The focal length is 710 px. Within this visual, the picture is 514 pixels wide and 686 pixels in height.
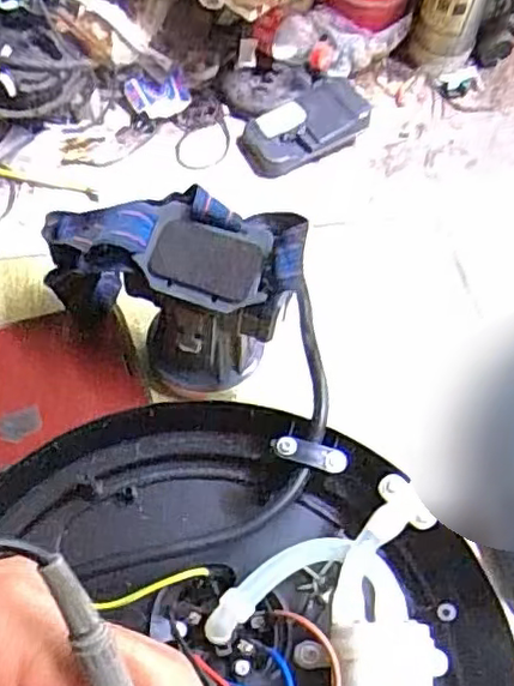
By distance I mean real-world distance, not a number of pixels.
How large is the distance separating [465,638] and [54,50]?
1.018 metres

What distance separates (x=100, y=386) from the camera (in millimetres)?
346

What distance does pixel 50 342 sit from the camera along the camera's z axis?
0.351 meters

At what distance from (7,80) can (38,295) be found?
2.564ft

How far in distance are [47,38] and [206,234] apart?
896 millimetres

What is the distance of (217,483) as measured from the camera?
29.4 cm

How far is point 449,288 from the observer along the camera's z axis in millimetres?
1301

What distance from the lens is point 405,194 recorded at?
47.74 inches

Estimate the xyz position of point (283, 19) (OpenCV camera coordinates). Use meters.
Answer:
(0.026, -0.447, 1.161)

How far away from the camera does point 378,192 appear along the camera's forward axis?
120.5 centimetres

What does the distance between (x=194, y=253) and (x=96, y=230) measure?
4.6cm

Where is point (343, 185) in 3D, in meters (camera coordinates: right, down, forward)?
(0.121, -0.224, 1.188)

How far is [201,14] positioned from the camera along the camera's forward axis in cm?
113.4

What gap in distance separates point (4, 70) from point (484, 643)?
3.327 feet

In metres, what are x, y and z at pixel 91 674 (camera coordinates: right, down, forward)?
(-0.037, 0.074, 0.146)

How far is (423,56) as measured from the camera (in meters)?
1.258

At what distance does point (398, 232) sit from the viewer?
1.247 m
